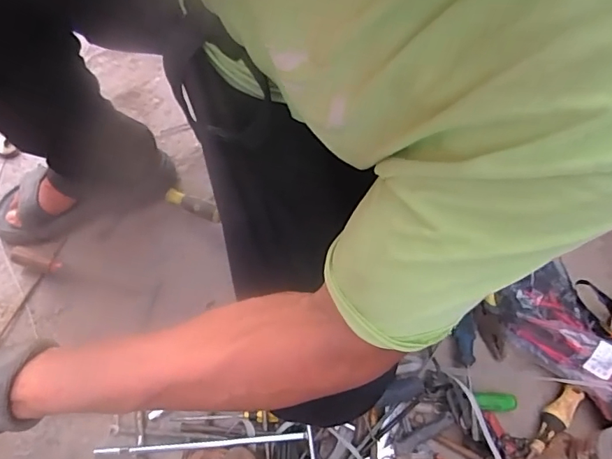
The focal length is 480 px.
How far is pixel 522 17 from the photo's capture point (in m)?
0.183

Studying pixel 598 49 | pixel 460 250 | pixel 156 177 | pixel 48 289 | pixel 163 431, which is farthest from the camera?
pixel 156 177

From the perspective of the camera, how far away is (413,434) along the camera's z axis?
25.22 inches

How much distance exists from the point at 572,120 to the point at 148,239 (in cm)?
67.2

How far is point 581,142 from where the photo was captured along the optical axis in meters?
0.188

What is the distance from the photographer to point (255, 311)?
36.6 centimetres

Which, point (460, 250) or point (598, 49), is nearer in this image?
point (598, 49)

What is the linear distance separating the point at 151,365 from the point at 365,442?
383 mm

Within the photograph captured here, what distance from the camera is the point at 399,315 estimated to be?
0.971ft

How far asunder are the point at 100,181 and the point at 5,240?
0.594 feet

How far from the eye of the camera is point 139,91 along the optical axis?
0.909 meters

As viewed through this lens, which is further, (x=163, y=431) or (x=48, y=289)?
(x=48, y=289)

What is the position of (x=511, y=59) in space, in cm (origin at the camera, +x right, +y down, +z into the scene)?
(7.4, -6.2, 19.0)

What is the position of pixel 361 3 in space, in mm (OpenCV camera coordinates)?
(22, -95, 214)

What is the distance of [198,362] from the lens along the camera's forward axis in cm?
34.1

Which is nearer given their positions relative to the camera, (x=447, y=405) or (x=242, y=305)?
(x=242, y=305)

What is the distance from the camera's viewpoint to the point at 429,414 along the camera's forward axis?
66.9 cm

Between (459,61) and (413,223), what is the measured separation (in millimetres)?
81

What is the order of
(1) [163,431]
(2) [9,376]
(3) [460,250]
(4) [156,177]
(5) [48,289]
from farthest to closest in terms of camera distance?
(4) [156,177] > (5) [48,289] > (1) [163,431] > (2) [9,376] > (3) [460,250]

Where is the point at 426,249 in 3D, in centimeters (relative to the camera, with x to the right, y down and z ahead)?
(6.1, 1.1, 25.8)

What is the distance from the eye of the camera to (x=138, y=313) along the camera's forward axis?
2.359 feet

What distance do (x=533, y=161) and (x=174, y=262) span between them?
2.085 feet

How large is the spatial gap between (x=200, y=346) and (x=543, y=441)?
513 millimetres
